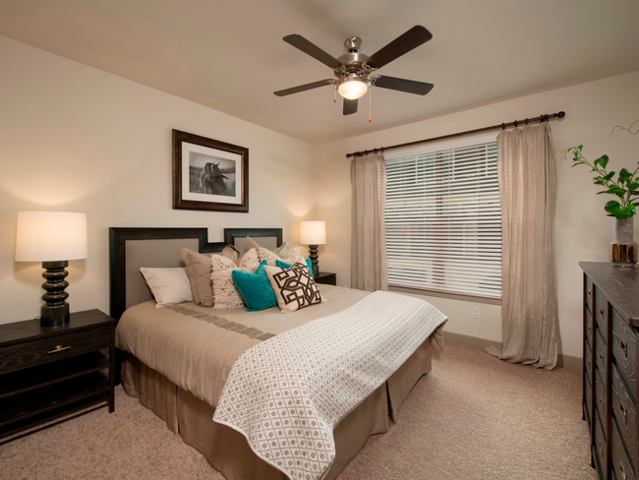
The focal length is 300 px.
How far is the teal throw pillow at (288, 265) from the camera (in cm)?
274.2
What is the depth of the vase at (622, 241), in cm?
204.3
